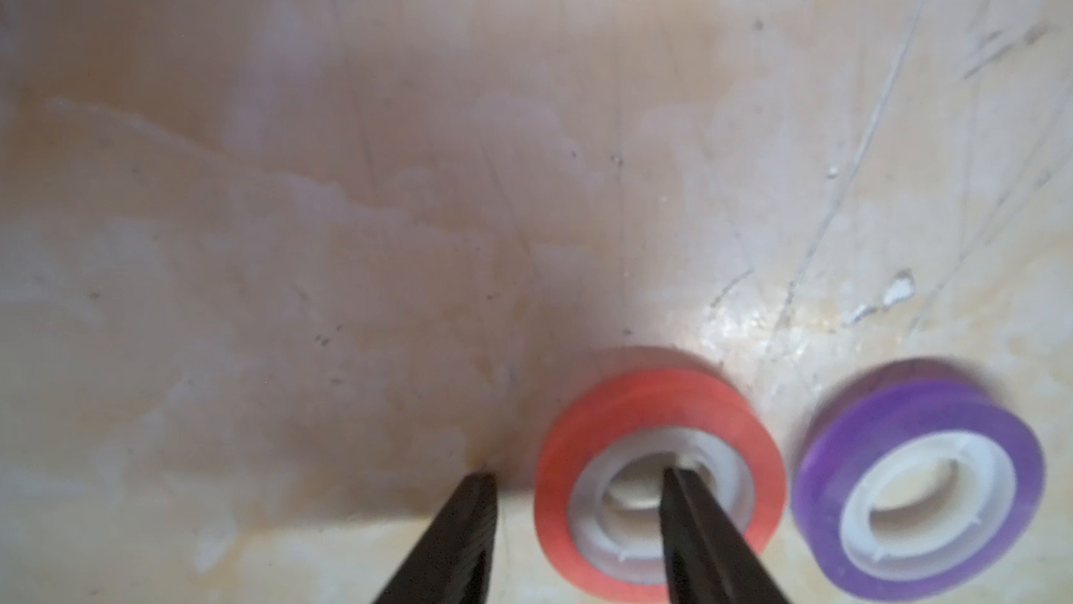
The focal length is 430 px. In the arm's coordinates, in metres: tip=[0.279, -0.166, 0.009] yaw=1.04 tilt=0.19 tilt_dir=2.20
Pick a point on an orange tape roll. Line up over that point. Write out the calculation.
Orange tape roll: pixel (657, 418)
Spot straight below the gripper: (576, 492)
Offset right in the image ~ 0.016 m
Offset up in the image ~ 0.021 m
Image right, in the arm's axes = (cos(yaw), sin(yaw)) = (cos(1.04), sin(1.04)) = (0.506, 0.862)
Image up, in the arm's axes = (-sin(yaw), cos(yaw)) = (-0.862, 0.506)
Move = offset right * image right + offset up * image up = 0.016 * (0.506, 0.862) + 0.021 * (-0.862, 0.506) = (-0.010, 0.024) m
Target = tip + move = (0.279, -0.166) + (-0.010, 0.024) = (0.269, -0.142) m
Length of the move = sqrt((-0.010)**2 + 0.024**2) = 0.026 m
Lined up before moving (within 0.02 m)? 0.026 >= 0.02, so no
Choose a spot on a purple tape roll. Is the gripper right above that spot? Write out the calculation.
Purple tape roll: pixel (904, 553)
Spot straight below the gripper: (576, 492)
Offset right in the image ~ 0.079 m
Offset up in the image ~ -0.020 m
Image right, in the arm's axes = (cos(yaw), sin(yaw)) = (cos(1.04), sin(1.04)) = (0.506, 0.862)
Image up, in the arm's axes = (-sin(yaw), cos(yaw)) = (-0.862, 0.506)
Move = offset right * image right + offset up * image up = 0.079 * (0.506, 0.862) + (-0.020) * (-0.862, 0.506) = (0.057, 0.058) m
Target = tip + move = (0.279, -0.166) + (0.057, 0.058) = (0.336, -0.108) m
Length of the move = sqrt(0.057**2 + 0.058**2) = 0.081 m
Lined up (within 0.02 m)? 0.081 >= 0.02, so no
